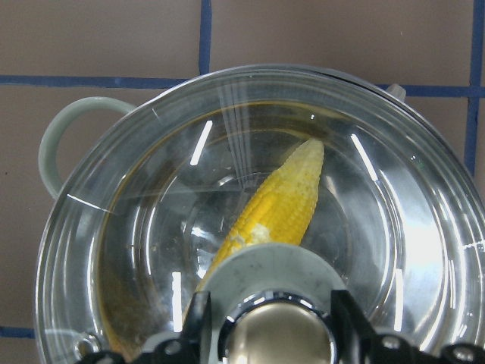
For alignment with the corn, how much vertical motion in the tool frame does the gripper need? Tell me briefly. 31 mm up relative to the gripper axis.
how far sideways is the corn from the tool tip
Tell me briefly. 9 mm right, roughly.
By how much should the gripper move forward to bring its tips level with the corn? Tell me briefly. About 70 mm along the axis.
